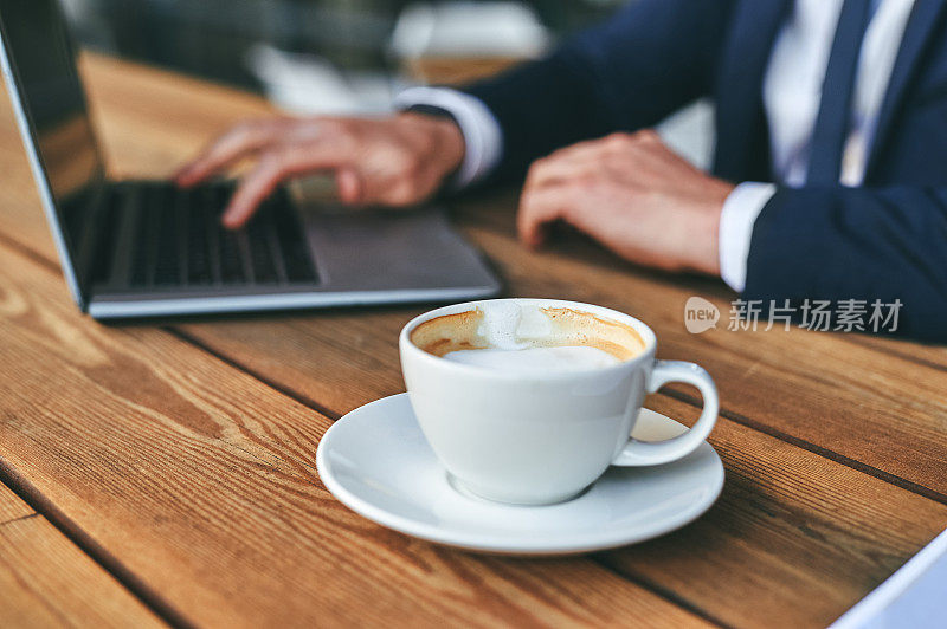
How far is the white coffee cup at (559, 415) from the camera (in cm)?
33.4
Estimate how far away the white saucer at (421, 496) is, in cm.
35.1
